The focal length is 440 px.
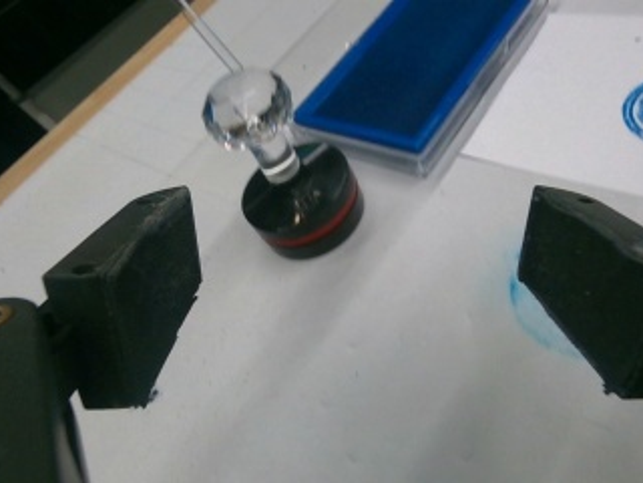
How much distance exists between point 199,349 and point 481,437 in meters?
0.122

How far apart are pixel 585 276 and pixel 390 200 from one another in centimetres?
12.4

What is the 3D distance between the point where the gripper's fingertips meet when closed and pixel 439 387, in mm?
75

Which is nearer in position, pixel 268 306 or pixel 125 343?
pixel 125 343

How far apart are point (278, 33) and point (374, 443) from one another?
0.307 m

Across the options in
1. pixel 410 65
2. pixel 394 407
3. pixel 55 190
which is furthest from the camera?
pixel 55 190

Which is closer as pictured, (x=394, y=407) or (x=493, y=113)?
(x=394, y=407)

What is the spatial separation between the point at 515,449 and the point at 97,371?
0.391 feet

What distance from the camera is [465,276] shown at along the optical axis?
0.550ft

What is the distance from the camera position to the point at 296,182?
0.620 feet

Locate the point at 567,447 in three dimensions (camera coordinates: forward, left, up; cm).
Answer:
(12.5, -7.3, -6.1)

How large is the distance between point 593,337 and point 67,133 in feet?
1.562

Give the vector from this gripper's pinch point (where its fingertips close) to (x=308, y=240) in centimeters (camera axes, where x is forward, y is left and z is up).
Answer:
(8.2, 1.4, -0.4)

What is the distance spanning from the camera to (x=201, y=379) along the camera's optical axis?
0.187 meters

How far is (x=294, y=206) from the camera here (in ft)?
0.614

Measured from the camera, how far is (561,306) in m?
0.091

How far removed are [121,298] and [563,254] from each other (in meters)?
0.085

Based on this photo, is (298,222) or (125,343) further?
(298,222)

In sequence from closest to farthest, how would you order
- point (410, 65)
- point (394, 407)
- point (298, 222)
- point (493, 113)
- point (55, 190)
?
point (394, 407) → point (298, 222) → point (493, 113) → point (410, 65) → point (55, 190)

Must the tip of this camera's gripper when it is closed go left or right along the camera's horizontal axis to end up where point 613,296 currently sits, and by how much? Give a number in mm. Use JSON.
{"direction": "right", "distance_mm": 44}

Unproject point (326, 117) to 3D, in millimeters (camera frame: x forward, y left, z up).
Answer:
(232, -3, 66)

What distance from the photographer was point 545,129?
0.628ft

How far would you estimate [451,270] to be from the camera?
6.74 inches

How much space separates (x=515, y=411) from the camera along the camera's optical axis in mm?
135

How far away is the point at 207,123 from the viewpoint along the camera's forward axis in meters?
0.164

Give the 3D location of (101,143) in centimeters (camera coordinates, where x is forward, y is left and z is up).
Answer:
(34.9, 17.3, 7.7)

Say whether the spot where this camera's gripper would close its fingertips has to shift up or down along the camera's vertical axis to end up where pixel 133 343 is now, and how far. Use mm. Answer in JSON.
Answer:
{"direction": "down", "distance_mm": 22}
